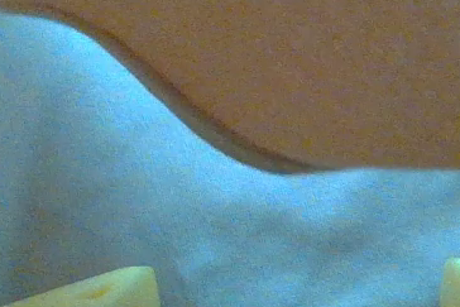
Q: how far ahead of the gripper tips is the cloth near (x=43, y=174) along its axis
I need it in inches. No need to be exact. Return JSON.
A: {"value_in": 1}
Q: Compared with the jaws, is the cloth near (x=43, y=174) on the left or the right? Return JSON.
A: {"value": "left"}
